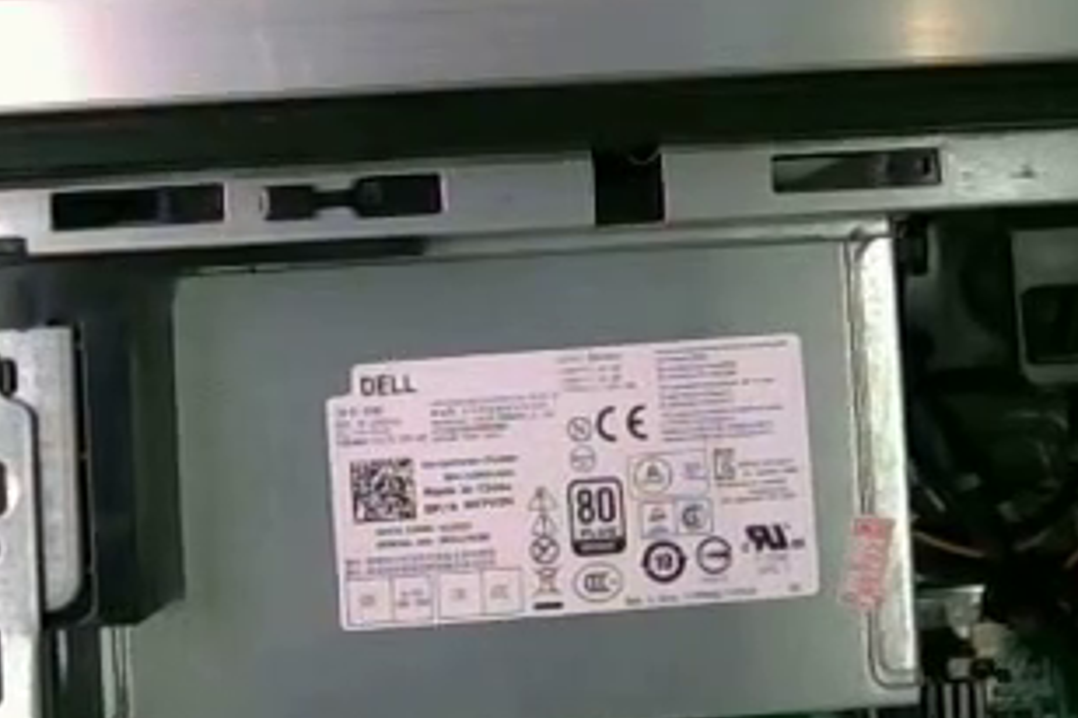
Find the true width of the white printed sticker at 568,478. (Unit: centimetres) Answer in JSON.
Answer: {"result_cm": 4.3}
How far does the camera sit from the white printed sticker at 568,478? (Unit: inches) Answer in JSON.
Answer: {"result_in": 8.7}
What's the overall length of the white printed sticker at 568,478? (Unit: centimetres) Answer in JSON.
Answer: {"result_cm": 7.8}
